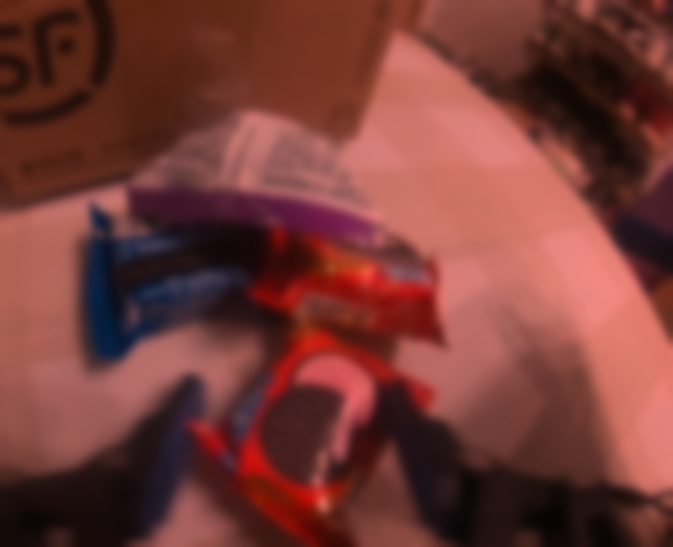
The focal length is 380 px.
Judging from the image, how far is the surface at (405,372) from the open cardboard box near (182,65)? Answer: The distance is about 16.4 cm.
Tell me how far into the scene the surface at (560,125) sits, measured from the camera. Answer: 125.6 cm, roughly.
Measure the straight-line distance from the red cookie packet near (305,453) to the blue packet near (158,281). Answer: Roughly 7.5 cm.
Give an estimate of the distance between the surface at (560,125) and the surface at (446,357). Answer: 153.4 cm
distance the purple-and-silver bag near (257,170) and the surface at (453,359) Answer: Around 12.1 cm.
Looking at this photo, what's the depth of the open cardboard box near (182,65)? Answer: Estimated at 13.4 cm.
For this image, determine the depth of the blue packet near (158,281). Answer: The blue packet near (158,281) sits about 12.0 cm away.
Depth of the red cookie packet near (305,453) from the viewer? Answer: Its depth is about 9.9 cm.
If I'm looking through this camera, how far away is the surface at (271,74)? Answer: The surface at (271,74) sits about 16.1 cm away.
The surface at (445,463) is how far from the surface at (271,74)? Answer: It comes to 17.1 cm.
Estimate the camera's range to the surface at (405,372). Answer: Its depth is about 15.7 cm.
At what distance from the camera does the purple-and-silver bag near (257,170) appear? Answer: That's 11.2 cm.
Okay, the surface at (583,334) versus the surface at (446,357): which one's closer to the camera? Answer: The closer one is the surface at (446,357).
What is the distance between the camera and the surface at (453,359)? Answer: About 16.8 cm from the camera.
